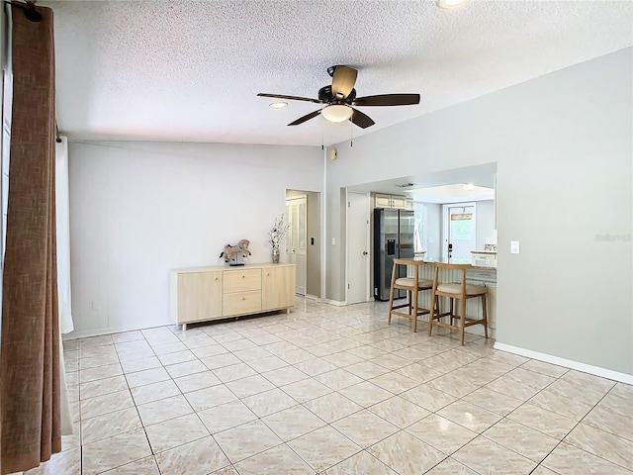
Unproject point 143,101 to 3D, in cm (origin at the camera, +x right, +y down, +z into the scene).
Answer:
(-152, -120, 317)

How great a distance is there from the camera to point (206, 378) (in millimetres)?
3160

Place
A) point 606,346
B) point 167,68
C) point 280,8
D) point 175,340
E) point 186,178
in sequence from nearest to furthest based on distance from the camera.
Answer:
point 280,8, point 167,68, point 606,346, point 175,340, point 186,178

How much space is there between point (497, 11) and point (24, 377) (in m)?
3.08

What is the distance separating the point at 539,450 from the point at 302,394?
1598mm

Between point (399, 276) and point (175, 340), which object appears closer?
point (175, 340)

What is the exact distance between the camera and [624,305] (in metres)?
3.06

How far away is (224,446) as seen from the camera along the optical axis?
7.04 ft

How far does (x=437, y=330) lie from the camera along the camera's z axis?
4742mm

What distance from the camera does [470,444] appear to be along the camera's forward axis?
2.15m

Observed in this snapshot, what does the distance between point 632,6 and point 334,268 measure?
4.82 meters

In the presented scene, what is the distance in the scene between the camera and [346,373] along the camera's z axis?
10.7ft

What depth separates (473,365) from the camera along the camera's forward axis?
3.45 m

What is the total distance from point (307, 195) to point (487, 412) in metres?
4.98

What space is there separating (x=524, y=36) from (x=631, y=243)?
1939 mm

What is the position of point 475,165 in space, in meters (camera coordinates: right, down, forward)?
(1.82, -0.82, 4.11)

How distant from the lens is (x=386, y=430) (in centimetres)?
231

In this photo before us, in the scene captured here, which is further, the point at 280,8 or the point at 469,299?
the point at 469,299

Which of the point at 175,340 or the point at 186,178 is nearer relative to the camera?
the point at 175,340

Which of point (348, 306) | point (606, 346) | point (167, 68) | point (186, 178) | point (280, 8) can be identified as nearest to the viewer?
point (280, 8)

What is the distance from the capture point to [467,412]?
8.34 feet

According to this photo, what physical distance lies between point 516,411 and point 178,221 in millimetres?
4475

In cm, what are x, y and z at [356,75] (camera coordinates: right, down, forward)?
(31, -125, 277)
